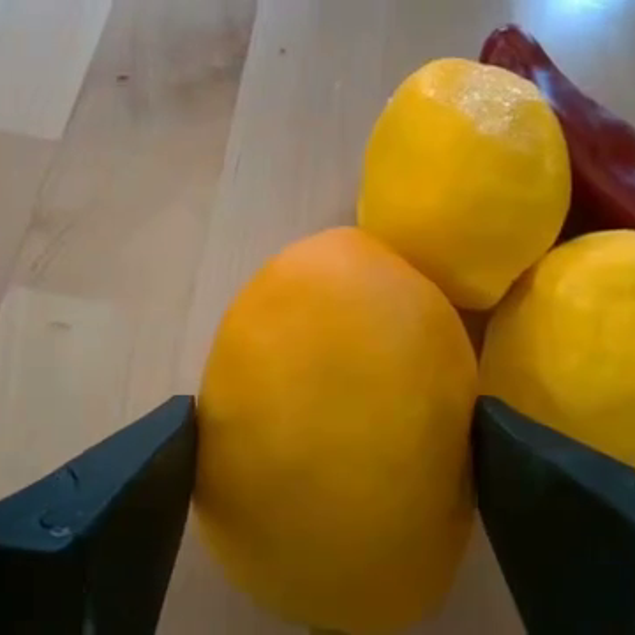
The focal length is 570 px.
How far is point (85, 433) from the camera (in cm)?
13.4
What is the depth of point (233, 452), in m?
0.10
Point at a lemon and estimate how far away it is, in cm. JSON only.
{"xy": [466, 164], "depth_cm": 12.3}
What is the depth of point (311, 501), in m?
0.10
